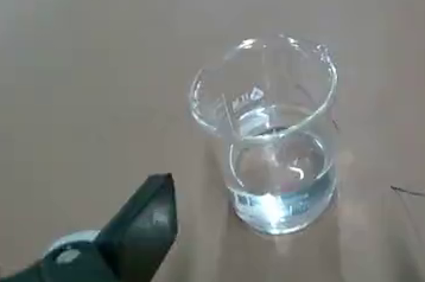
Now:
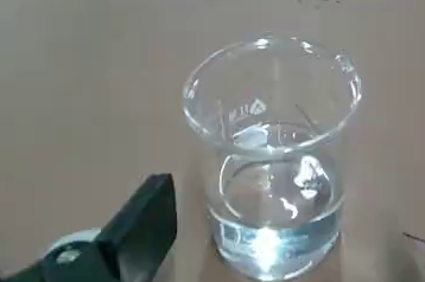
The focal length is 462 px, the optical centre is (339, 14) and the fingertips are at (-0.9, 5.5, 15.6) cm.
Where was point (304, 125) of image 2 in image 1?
[302, 101]
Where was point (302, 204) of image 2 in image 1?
[304, 168]
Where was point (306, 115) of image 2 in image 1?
[306, 91]
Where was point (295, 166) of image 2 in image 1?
[292, 140]
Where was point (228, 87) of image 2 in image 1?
[227, 83]
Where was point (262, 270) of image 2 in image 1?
[273, 226]
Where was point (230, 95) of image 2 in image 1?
[230, 90]
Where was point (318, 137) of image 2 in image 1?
[306, 119]
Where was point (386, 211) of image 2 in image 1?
[379, 168]
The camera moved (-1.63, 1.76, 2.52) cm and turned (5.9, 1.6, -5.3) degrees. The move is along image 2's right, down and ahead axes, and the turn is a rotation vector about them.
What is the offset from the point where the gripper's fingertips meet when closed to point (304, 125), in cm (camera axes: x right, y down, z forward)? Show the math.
Match in image 1: (302, 101)
Lens distortion: small
Without the rotation = (302, 101) rotated by (-5.9, -1.6, 5.3) degrees = (278, 147)
Disparity in x = 278 − 304 = -26 px
Pixels from centre = 278 − 339 = -61 px
Depth = (focal length × move right − pixels from centre × move ahead) ÷ disparity = (462 × (-1.63) − (-61) × 2.52) ÷ (-26) = (-753.06 − (-153.72)) ÷ (-26) = -599.34 ÷ (-26) = 23.1 cm
Right of the camera = (x − centre x) × depth ÷ focal length = (304 − 339) × 23.1 ÷ 462 = -1.8 cm
Down from the camera = (y − centre y) × depth ÷ focal length = (125 − 14) × 23.1 ÷ 462 = 5.6 cm
From the fingertips = (right, down, depth) − fingertips = (-1.8, 5.6, 23.1) − (-0.9, 5.5, 15.6) = (-0.9, 0.1, 7.5) cm
If I closed now, would that point be between the fingertips? no
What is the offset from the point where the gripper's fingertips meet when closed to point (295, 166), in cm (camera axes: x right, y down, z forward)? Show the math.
Match in image 1: (292, 140)
Lens distortion: small
Without the rotation = (292, 140) rotated by (-5.9, -1.6, 5.3) degrees = (263, 188)
Disparity in x = 263 − 295 = -32 px
Pixels from centre = 263 − 339 = -76 px
Depth = (focal length × move right − pixels from centre × move ahead) ÷ disparity = (462 × (-1.63) − (-76) × 2.52) ÷ (-32) = (-753.06 − (-191.52)) ÷ (-32) = -561.54 ÷ (-32) = 17.5 cm
Right of the camera = (x − centre x) × depth ÷ focal length = (295 − 339) × 17.5 ÷ 462 = -1.7 cm
Down from the camera = (y − centre y) × depth ÷ focal length = (166 − 14) × 17.5 ÷ 462 = 5.8 cm
From the fingertips = (right, down, depth) − fingertips = (-1.7, 5.8, 17.5) − (-0.9, 5.5, 15.6) = (-0.8, 0.3, 1.9) cm
If I closed now, would that point be between the fingertips? no
